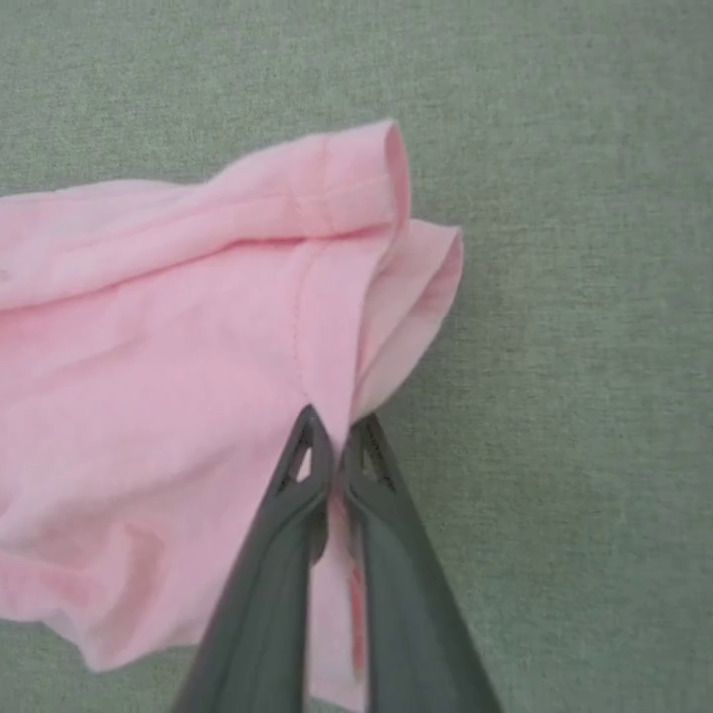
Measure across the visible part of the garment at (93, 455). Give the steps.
Physical size ≈ 15.8 cm
Edges: (55, 192), (123, 662)
Size in pixels = √((123 − 55)² + (662 − 192)²) = 475 px
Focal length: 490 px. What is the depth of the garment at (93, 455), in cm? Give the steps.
Depth = focal length × physical size ÷ size in pixels = 490 × 15.8 ÷ 475 = 16.3 cm
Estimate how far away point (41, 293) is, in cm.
15.6
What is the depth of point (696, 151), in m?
0.15
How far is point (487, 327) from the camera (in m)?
0.15
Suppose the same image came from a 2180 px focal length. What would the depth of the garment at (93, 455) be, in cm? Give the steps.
Depth = focal length × physical size ÷ size in pixels = 2180 × 15.8 ÷ 475 = 72.5 cm
